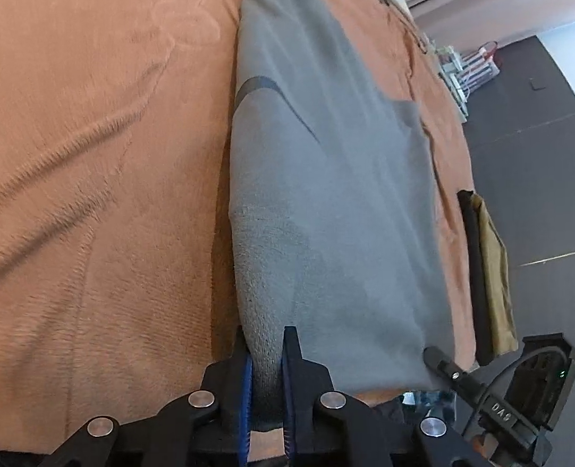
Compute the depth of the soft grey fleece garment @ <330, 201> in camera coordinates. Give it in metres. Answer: 0.199 m
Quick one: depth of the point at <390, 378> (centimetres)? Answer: 19.6 cm
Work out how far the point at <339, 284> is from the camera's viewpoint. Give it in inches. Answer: 7.2 in
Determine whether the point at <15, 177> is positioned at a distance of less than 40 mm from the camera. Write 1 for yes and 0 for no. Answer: 0
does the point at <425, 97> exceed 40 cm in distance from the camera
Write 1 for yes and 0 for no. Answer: 1
